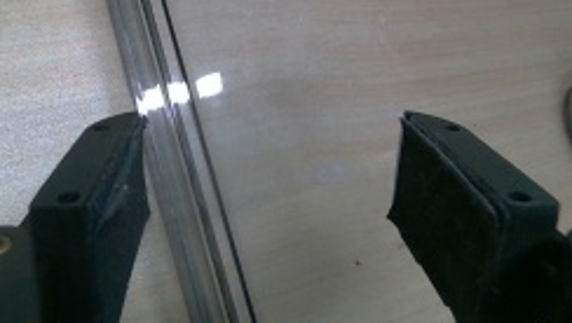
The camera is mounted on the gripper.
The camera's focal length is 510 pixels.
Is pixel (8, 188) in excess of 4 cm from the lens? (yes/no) Yes
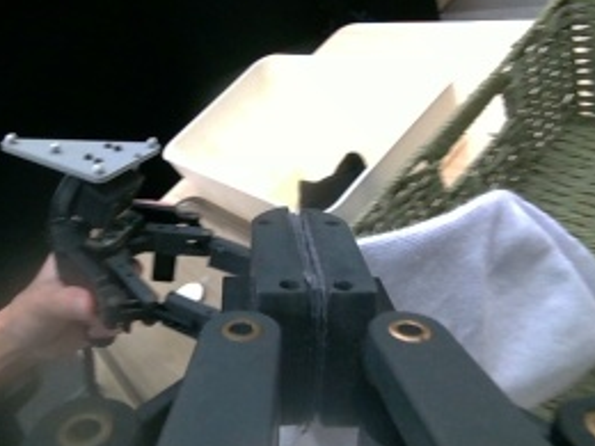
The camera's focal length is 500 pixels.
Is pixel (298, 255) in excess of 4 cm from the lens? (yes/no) Yes
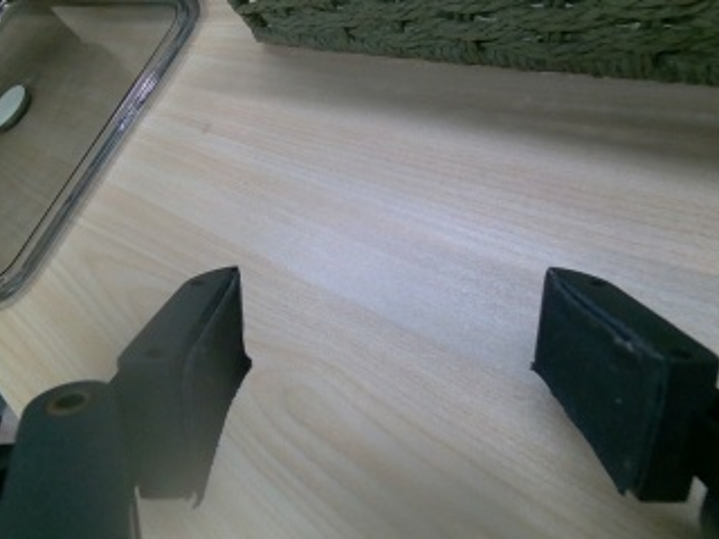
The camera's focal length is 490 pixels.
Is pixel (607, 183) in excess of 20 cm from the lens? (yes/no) No
